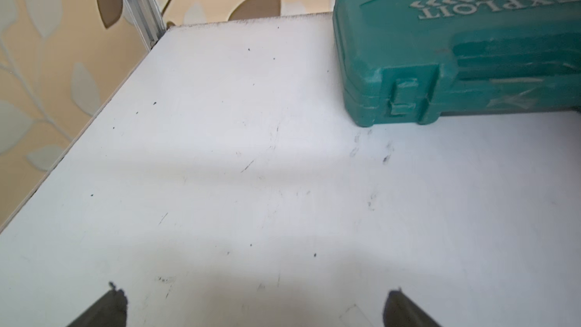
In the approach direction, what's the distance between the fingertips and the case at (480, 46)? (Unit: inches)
6 inches

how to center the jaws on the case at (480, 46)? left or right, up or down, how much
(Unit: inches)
7 inches to the right, 3 inches up

